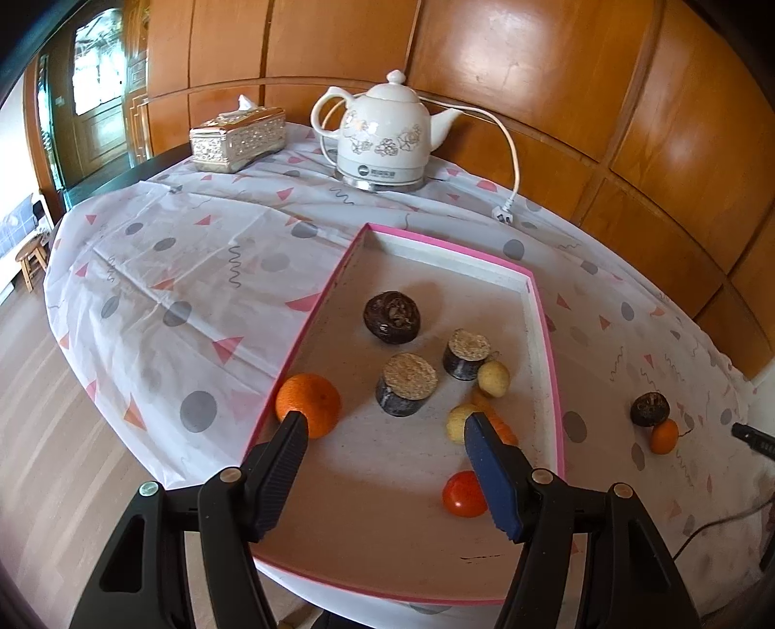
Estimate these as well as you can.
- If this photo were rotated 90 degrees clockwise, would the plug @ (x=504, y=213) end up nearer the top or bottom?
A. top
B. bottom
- B.
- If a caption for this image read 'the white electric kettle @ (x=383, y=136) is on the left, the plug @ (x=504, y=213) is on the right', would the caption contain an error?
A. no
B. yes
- A.
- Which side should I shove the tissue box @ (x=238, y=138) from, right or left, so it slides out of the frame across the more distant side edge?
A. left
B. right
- A.
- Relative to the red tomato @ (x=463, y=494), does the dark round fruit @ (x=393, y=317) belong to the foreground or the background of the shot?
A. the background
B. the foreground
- A.
